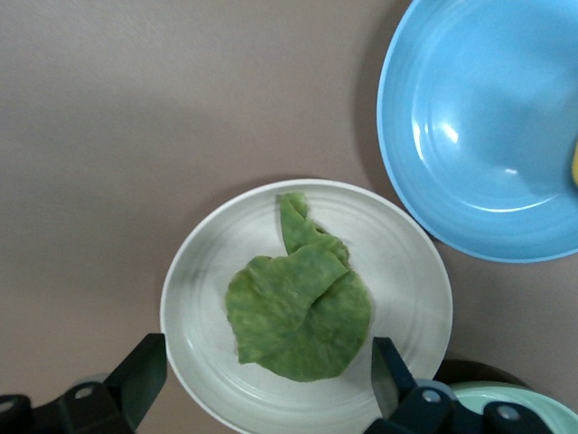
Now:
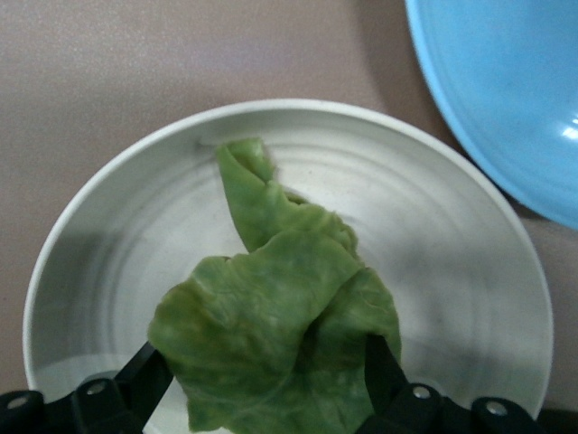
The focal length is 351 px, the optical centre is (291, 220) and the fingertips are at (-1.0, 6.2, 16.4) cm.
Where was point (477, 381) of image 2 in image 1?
[415, 339]
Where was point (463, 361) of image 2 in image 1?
[408, 326]
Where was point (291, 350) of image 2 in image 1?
[303, 312]
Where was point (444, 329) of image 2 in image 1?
[397, 307]
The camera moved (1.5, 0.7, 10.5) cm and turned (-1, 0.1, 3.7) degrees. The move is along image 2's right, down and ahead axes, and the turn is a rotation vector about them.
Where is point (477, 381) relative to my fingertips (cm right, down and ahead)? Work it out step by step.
In image 1: (415, 339)
Lens distortion: small
Without the rotation = (415, 339) rotated by (1, -0.1, -3.7) degrees = (421, 324)
Disparity in y = 324 - 381 = -57 px
Pixels from centre = 324 - 220 = 104 px
Depth = (focal length × move down - pixels from centre × move ahead) / disparity = (351 × 0.7 - 104 × 10.5) / (-57) = (245.7 - 1092) / (-57) = -846.3 / (-57) = 14.8 cm
Right of the camera = (x - centre x) × depth / focal length = (477 - 291) × 14.8 / 351 = 7.8 cm
Down from the camera = (y - centre y) × depth / focal length = (381 - 220) × 14.8 / 351 = 6.8 cm
From the fingertips = (right, down, depth) - fingertips = (7.8, 6.8, 14.8) - (-1.0, 6.2, 16.4) = (8.8, 0.6, -1.6) cm
If I closed now, would that point be between the fingertips? no
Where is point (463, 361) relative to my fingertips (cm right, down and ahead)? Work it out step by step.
In image 1: (408, 326)
Lens distortion: small
Without the rotation = (408, 326) rotated by (1, -0.1, -3.7) degrees = (413, 312)
Disparity in x = 413 - 463 = -50 px
Pixels from centre = 413 - 291 = 122 px
Depth = (focal length × move right - pixels from centre × move ahead) / disparity = (351 × 1.5 - 122 × 10.5) / (-50) = (526.5 - 1281) / (-50) = -754.5 / (-50) = 15.1 cm
Right of the camera = (x - centre x) × depth / focal length = (463 - 291) × 15.1 / 351 = 7.4 cm
Down from the camera = (y - centre y) × depth / focal length = (361 - 220) × 15.1 / 351 = 6.1 cm
From the fingertips = (right, down, depth) - fingertips = (7.4, 6.1, 15.1) - (-1.0, 6.2, 16.4) = (8.4, -0.1, -1.3) cm
If I closed now, would that point be between the fingertips? no
